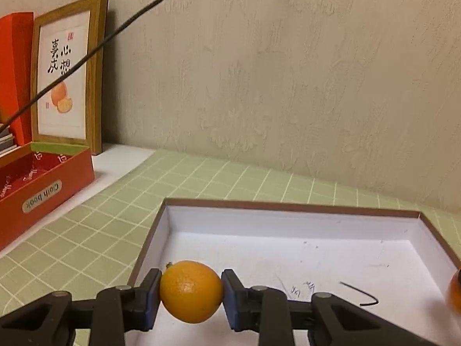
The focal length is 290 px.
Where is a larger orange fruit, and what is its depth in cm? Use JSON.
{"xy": [192, 289], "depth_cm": 12.9}
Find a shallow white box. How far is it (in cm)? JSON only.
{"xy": [296, 249], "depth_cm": 30.8}
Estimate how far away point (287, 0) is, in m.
0.363
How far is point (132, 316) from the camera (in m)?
0.101
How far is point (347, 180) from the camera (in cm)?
46.1
